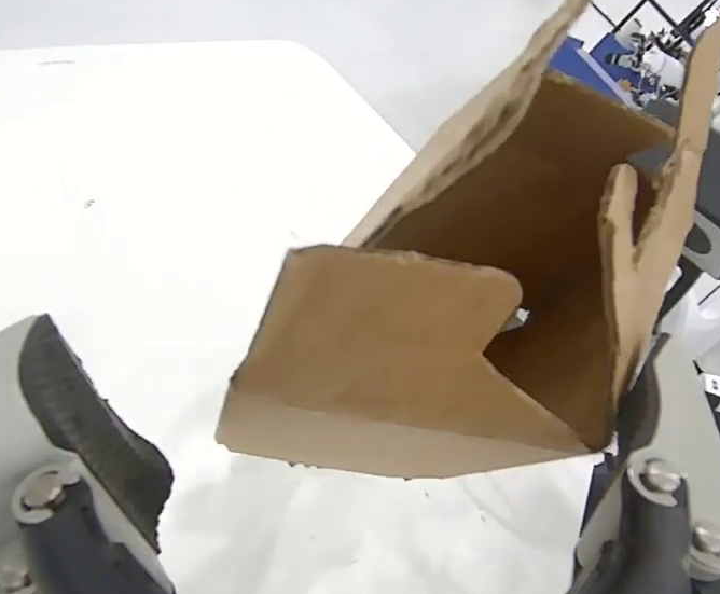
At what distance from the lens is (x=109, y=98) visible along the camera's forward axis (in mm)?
423

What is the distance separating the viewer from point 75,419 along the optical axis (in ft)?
0.290

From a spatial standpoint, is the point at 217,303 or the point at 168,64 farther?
the point at 168,64

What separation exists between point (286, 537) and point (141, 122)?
1.110 feet

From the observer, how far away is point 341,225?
1.634 feet

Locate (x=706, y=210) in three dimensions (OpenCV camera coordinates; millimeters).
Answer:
(115, -29, 164)

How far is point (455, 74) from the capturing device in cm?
326.1

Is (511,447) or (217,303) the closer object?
(511,447)

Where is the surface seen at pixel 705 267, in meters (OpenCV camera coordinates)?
(0.127, -0.011, 0.181)

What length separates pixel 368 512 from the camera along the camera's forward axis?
0.331 m

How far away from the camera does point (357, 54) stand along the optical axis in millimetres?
2569

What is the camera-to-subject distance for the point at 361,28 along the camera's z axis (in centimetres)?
279.9

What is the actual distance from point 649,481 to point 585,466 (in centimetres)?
47.5

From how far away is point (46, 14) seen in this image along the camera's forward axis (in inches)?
57.11

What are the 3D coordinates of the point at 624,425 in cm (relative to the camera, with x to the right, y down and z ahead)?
(5.2, 2.5, 9.8)

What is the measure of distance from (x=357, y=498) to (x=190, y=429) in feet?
0.380

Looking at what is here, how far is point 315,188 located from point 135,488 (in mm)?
440

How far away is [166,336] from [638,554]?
0.996 feet

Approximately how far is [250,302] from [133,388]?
0.364 feet

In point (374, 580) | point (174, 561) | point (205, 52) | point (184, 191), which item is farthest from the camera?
point (205, 52)

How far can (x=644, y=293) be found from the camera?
106 millimetres

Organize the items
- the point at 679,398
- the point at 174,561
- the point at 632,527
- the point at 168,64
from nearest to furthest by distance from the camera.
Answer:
the point at 632,527 < the point at 679,398 < the point at 174,561 < the point at 168,64

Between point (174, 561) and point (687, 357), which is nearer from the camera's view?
point (687, 357)
